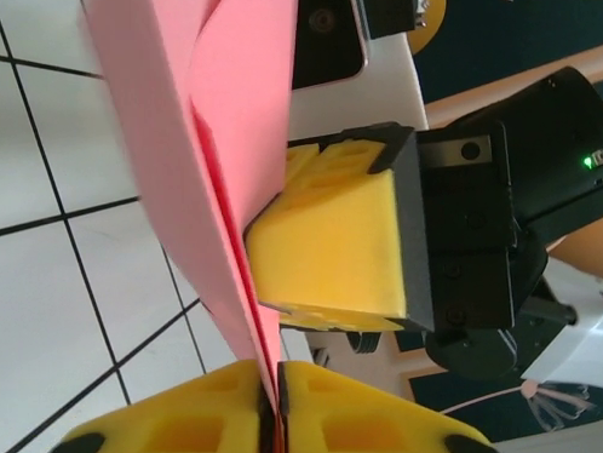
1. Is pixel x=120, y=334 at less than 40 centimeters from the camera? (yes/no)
yes
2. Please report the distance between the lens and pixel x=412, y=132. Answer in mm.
137 millimeters
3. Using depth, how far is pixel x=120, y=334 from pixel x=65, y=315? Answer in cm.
4.9 centimeters
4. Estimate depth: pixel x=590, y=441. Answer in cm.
39.3 centimeters
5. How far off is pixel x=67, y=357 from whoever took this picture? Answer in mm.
261 millimeters
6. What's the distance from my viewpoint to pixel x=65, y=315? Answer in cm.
26.8 centimeters
